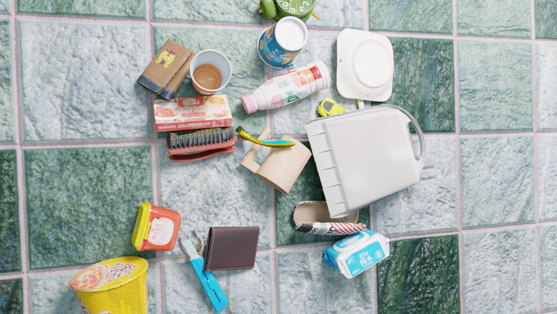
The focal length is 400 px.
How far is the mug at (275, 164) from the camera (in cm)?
87.1
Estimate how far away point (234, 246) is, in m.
0.843
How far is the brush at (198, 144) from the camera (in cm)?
83.8
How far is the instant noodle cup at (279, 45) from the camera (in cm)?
85.2
